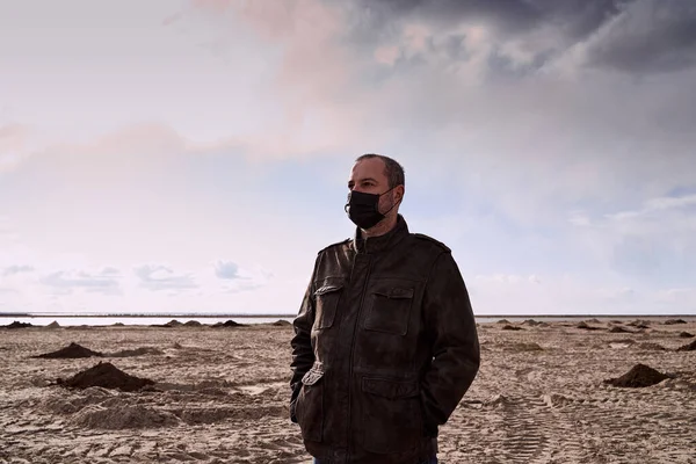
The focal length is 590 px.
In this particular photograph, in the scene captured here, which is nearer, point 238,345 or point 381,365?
point 381,365

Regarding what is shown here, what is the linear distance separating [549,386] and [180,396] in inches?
291

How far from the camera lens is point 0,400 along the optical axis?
1041 cm

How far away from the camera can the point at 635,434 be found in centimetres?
796

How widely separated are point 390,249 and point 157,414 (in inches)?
274

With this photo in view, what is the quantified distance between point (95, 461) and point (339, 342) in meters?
5.18

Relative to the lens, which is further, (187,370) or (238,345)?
(238,345)

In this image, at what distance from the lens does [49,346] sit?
23.2m

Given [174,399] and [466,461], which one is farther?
[174,399]

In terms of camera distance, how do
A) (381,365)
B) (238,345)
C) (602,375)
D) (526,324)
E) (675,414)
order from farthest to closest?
(526,324) → (238,345) → (602,375) → (675,414) → (381,365)

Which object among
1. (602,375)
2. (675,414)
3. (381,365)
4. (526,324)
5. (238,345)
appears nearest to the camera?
(381,365)

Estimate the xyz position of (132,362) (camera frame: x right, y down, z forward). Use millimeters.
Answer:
(-6179, 3748, 17062)

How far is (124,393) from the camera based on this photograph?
35.2 ft

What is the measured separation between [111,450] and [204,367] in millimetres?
8861

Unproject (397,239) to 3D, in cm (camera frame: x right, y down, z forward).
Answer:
(25, 4, 296)

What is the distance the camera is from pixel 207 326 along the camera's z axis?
41.5 m

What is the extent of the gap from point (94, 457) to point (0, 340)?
2366 cm

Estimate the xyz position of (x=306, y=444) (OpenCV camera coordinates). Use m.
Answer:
(-0.20, 1.03, 2.89)

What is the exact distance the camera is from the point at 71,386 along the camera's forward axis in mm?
11523

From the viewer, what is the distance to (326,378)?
2.77m

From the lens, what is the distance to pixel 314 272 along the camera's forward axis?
10.6 ft

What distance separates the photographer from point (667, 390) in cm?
1148

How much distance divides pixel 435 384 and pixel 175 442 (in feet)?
18.9
